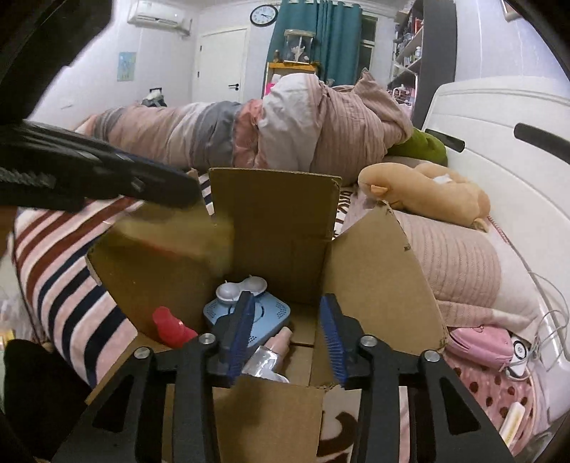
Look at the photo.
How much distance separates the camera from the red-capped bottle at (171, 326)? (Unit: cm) Around 13.3cm.
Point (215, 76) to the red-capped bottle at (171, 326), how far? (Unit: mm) ~3686mm
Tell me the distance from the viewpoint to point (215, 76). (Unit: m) The depth is 2.533m.
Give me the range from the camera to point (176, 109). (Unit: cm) Its depth is about 61.1cm.
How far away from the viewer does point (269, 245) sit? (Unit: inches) I'd say 9.7in.
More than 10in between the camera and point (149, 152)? Yep.
